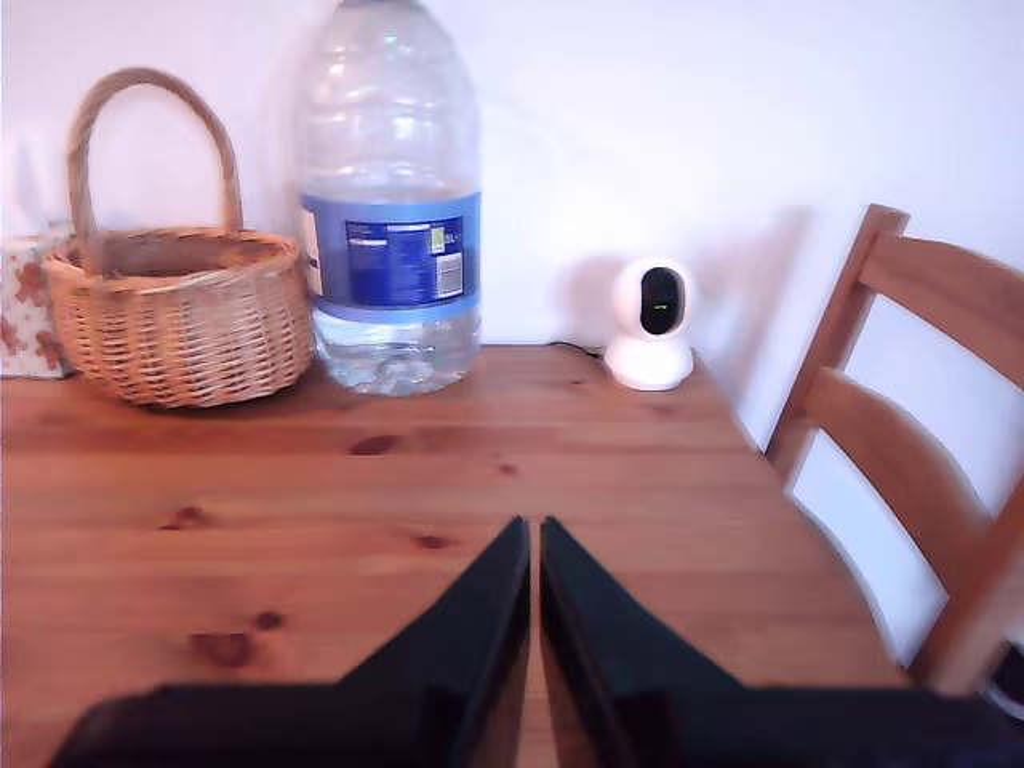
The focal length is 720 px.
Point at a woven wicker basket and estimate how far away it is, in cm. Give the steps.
Location: (176, 319)
Endpoints: (140, 69), (197, 405)
Apparent span = √((197 - 140)² + (405 - 69)²) = 341 px
Physical span ≈ 26.3 cm
Depth = focal length · physical span / apparent span = 720 · 26.3 / 341 = 55.5 cm
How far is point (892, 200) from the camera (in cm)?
70.2
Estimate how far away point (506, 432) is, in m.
0.593
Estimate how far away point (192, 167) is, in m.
0.684
